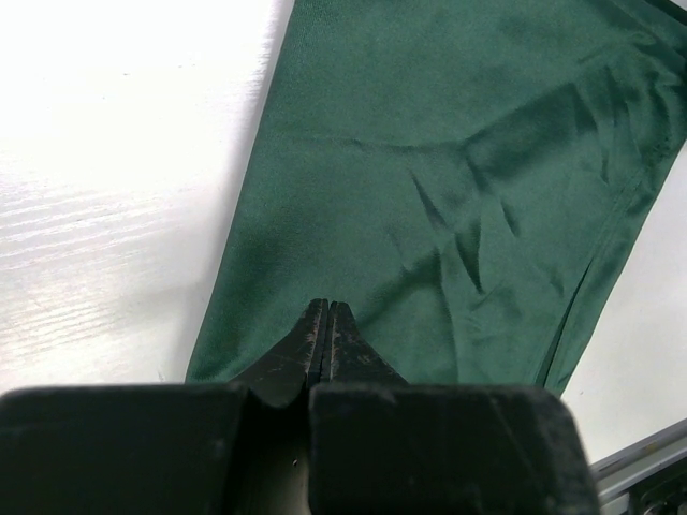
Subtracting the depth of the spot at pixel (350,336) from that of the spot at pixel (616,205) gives 150 mm.
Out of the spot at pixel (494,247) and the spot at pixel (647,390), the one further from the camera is the spot at pixel (647,390).
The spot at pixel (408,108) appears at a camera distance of 189 mm.
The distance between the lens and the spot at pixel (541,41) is 203 mm.
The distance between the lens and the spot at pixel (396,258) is 211 mm.
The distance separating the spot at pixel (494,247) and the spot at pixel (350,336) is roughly 152 mm.
